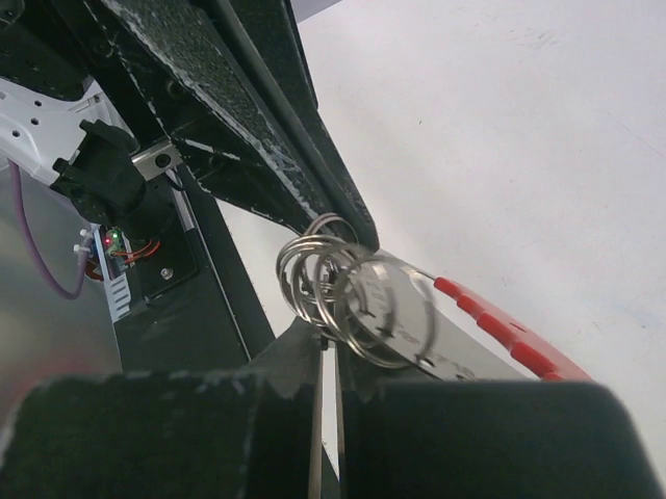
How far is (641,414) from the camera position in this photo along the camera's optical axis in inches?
12.96

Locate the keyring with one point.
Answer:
(331, 279)

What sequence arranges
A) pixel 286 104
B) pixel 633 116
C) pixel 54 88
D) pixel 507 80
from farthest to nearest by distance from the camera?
pixel 507 80
pixel 633 116
pixel 54 88
pixel 286 104

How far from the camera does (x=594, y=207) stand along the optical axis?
41.2 centimetres

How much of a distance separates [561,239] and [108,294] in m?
0.510

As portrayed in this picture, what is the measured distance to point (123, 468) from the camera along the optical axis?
1.15 inches

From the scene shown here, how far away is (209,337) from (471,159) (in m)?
0.355

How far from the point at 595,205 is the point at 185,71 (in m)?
0.432

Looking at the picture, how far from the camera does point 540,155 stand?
0.452 meters

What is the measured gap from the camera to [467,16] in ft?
1.898

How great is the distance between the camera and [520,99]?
492mm

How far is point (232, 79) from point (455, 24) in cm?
57.8

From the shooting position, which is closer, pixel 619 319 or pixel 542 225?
pixel 619 319

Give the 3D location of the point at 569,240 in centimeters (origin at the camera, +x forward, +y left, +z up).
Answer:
(40.3, -23.5, 1.4)

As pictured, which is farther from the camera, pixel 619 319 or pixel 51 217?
pixel 51 217

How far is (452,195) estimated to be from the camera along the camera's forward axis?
452 mm

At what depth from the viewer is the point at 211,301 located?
452 millimetres

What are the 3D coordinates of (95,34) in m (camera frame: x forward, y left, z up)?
(0.130, 0.077, 0.071)
